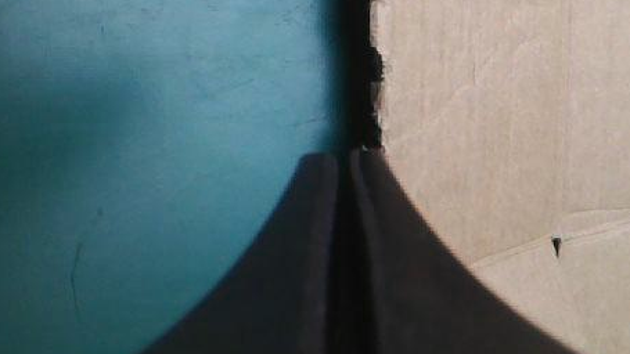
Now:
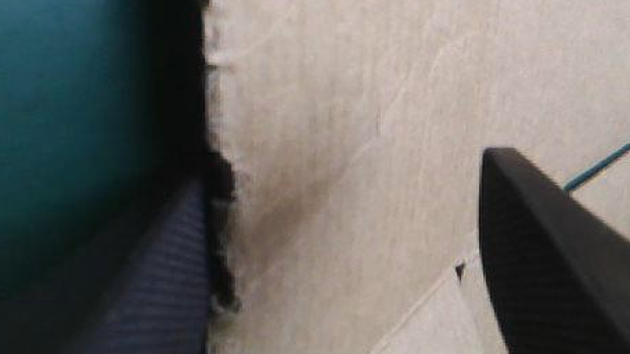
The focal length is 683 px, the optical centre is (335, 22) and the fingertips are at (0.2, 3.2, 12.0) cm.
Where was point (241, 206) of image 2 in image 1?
[386, 85]
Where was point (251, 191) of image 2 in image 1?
[392, 78]
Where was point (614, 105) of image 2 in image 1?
out of view
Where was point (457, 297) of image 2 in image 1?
[554, 263]
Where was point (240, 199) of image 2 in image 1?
[385, 80]
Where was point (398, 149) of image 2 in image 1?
[489, 100]
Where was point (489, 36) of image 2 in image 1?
[563, 51]
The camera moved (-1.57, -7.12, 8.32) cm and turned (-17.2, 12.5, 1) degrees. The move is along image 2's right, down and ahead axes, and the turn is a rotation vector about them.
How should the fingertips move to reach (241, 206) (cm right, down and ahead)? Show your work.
Match in image 1: (386, 85)
Lens distortion: small
Corrected for the turn = (386, 85) rotated by (17.2, -12.5, -1) degrees = (234, -123)
Disparity in y = -123 − 206 = -329 px
Pixels from centre = -123 − 22 = -145 px
Depth = (focal length × move down − pixels from centre × move ahead) ÷ disparity = (683 × (-7.12) − (-145) × 8.32) ÷ (-329) = (-4862.96 − (-1206.4)) ÷ (-329) = -3656.56 ÷ (-329) = 11.1 cm
Right of the camera = (x − centre x) × depth ÷ focal length = (241 − 335) × 11.1 ÷ 683 = -1.5 cm
Down from the camera = (y − centre y) × depth ÷ focal length = (206 − 22) × 11.1 ÷ 683 = 3.0 cm
Offset = (right, down, depth) − fingertips = (-1.5, 3.0, 11.1) − (0.2, 3.2, 12.0) = (-1.7, -0.2, -0.9) cm
Would closing now pinch that exact spot? yes
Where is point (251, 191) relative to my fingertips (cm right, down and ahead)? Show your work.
Match in image 1: (392, 78)
Lens distortion: small
Corrected for the turn = (392, 78) rotated by (17.2, -12.5, -1) degrees = (240, -130)
Disparity in y = -130 − 191 = -321 px
Pixels from centre = -130 − 22 = -152 px
Depth = (focal length × move down − pixels from centre × move ahead) ÷ disparity = (683 × (-7.12) − (-152) × 8.32) ÷ (-321) = (-4862.96 − (-1264.64)) ÷ (-321) = -3598.32 ÷ (-321) = 11.2 cm
Right of the camera = (x − centre x) × depth ÷ focal length = (251 − 335) × 11.2 ÷ 683 = -1.4 cm
Down from the camera = (y − centre y) × depth ÷ focal length = (191 − 22) × 11.2 ÷ 683 = 2.8 cm
Offset = (right, down, depth) − fingertips = (-1.4, 2.8, 11.2) − (0.2, 3.2, 12.0) = (-1.6, -0.4, -0.8) cm
Would closing now pinch that exact spot? yes
